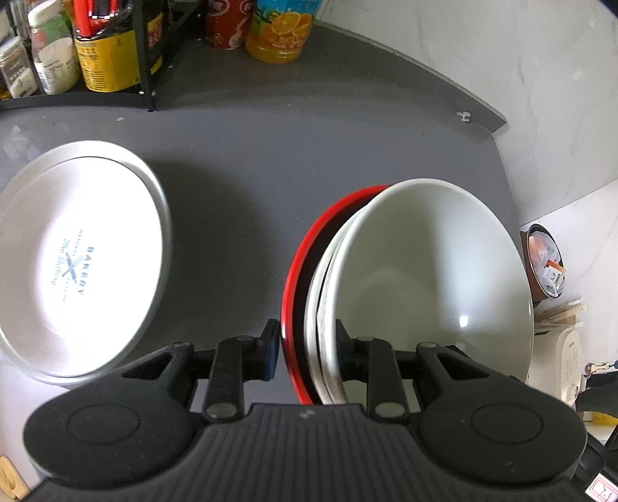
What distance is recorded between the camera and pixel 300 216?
269mm

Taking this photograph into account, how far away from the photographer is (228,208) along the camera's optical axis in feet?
0.819

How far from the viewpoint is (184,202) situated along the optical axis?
239 mm

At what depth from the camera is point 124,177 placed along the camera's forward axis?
19.7 cm

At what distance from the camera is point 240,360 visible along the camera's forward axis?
83 millimetres

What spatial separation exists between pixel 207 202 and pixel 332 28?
319 mm

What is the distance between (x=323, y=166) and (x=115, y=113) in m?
0.244

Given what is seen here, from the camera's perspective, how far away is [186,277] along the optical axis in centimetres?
22.2

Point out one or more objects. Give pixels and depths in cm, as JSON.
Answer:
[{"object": "red can", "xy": [224, 27], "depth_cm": 26.9}, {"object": "orange juice bottle", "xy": [281, 34], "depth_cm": 27.0}, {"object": "grey counter", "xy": [251, 154], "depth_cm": 27.2}]

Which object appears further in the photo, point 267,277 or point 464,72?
point 464,72

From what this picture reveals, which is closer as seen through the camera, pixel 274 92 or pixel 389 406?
pixel 389 406

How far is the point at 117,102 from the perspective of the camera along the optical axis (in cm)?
23.0

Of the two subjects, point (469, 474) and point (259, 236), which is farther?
point (259, 236)

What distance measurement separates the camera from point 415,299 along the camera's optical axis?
0.607ft

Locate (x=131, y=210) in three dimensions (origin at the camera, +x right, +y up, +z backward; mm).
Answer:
(-140, 39, -198)

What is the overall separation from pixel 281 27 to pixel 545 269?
2.669 feet

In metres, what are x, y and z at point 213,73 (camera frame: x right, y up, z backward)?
(-0.114, 0.229, -0.289)

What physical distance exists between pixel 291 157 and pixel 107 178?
0.181m
